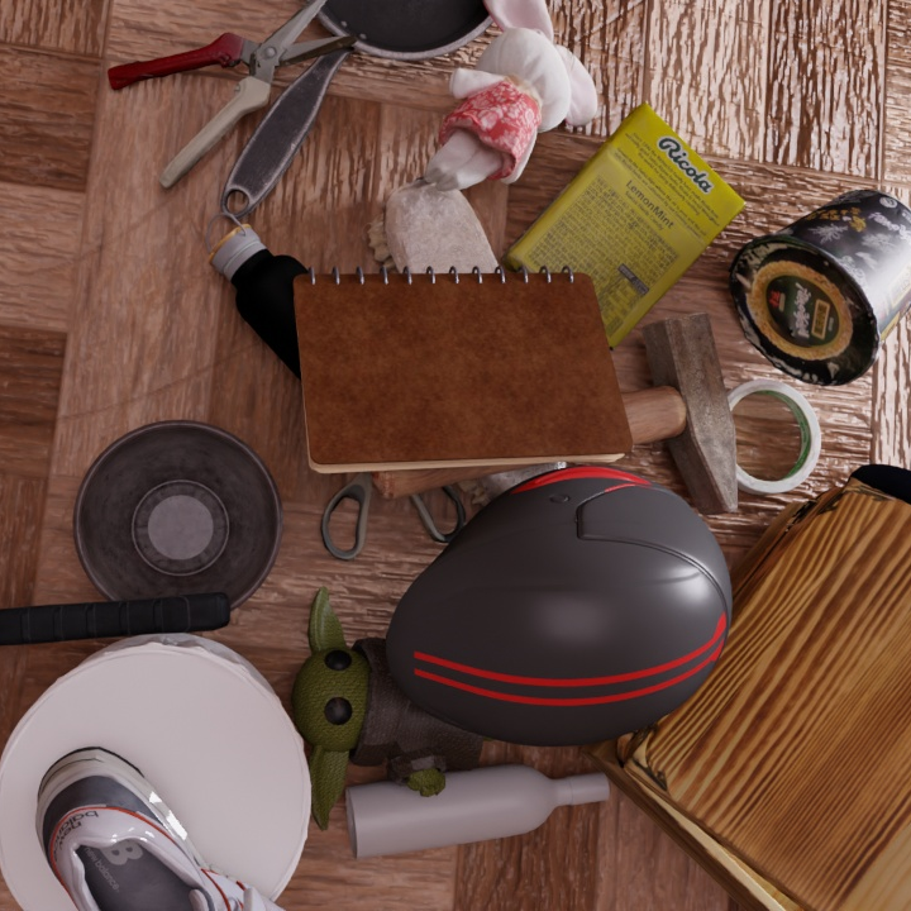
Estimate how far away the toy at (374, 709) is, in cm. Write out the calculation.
Opposite edges: (313, 596), (477, 763)
True size parallel to the image plane ≈ 17.0 cm
Size in pixels = √((477 − 313)² + (763 − 596)²) = 234 px
Focal length ≈ 1160 px
Depth = focal length × true size ÷ size in pixels = 1160 × 17.0 ÷ 234 = 84.3 cm
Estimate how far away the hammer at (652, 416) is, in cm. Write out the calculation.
Opposite edges: (373, 475), (735, 473)
True size parallel to the image plane ≈ 26.9 cm
Size in pixels = √((735 − 373)² + (475 − 473)²) = 362 px
Depth = focal length × true size ÷ size in pixels = 1160 × 26.9 ÷ 362 = 86.2 cm
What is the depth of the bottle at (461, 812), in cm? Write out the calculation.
Opposite edges: (348, 824), (609, 788)
True size parallel to the image plane ≈ 19.7 cm
Size in pixels = √((609 − 348)² + (824 − 788)²) = 263 px
Depth = focal length × true size ÷ size in pixels = 1160 × 19.7 ÷ 263 = 86.9 cm
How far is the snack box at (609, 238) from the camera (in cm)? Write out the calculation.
Opposite edges: (655, 111), (512, 268)
True size parallel to the image plane ≈ 17.3 cm
Size in pixels = √((655 − 512)² + (268 − 111)²) = 212 px
Depth = focal length × true size ÷ size in pixels = 1160 × 17.3 ÷ 212 = 94.7 cm
